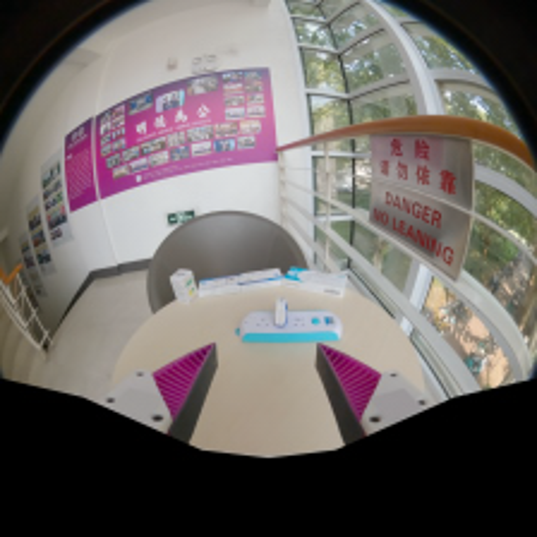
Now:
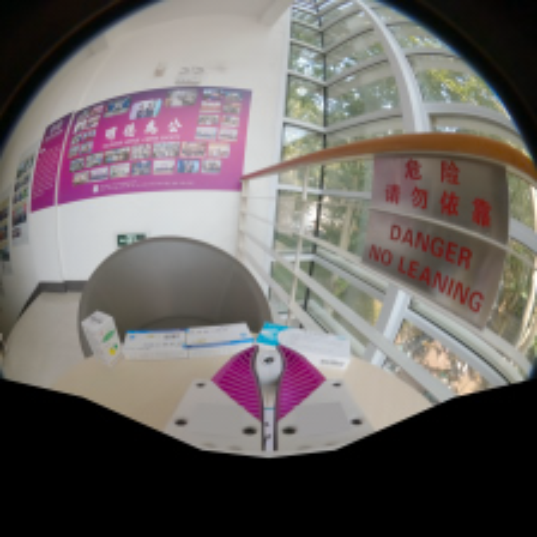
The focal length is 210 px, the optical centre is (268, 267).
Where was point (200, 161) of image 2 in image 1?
[235, 139]
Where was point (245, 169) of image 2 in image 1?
[278, 140]
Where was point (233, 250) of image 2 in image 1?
[277, 216]
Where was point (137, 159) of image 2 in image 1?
[174, 146]
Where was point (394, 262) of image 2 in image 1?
[389, 222]
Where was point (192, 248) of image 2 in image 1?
[240, 218]
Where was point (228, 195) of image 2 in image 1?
[267, 166]
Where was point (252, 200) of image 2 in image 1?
[289, 170]
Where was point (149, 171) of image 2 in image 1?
[188, 155]
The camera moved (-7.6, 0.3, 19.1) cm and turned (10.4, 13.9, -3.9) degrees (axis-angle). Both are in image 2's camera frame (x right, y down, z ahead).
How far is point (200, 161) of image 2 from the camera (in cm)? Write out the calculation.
In image 1: (235, 139)
Lens distortion: too large to triangulate
Depth ≈ 174.4 cm
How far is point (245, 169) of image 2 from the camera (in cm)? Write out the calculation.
In image 1: (278, 140)
Lens distortion: too large to triangulate
Depth ≈ 192.8 cm
